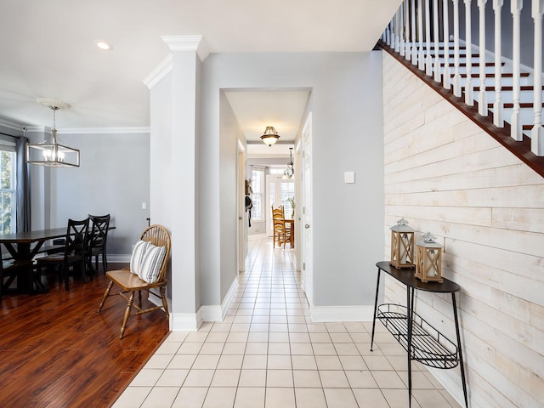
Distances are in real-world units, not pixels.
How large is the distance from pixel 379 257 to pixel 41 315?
350cm

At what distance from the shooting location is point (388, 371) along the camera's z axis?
1.81m

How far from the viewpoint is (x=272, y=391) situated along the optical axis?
5.32 feet

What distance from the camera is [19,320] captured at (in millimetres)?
2635

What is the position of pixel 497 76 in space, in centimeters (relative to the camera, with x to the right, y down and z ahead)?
(114, -64, 133)

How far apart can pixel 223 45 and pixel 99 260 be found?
4.66 m

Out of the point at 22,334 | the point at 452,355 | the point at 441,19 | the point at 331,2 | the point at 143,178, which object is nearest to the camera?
the point at 452,355

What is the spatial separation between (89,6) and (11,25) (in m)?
0.82

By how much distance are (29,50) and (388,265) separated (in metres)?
3.78

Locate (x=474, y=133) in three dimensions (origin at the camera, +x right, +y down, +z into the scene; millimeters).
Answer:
(1102, -381, 1433)

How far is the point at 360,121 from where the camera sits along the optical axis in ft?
8.45

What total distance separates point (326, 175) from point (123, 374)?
2.24 metres

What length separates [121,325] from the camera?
8.39ft

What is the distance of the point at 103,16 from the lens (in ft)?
6.80

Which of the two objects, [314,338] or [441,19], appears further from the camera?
[441,19]

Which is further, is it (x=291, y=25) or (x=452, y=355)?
(x=291, y=25)

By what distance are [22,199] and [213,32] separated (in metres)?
4.82

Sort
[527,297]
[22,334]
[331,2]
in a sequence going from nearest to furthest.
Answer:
1. [527,297]
2. [331,2]
3. [22,334]

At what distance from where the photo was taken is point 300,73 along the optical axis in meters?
2.57

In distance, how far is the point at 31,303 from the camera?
3.06 meters

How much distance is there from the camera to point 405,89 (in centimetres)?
216

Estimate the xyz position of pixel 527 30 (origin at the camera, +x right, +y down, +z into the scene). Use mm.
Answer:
(2308, -1571, 2383)

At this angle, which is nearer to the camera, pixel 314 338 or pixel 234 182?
pixel 314 338
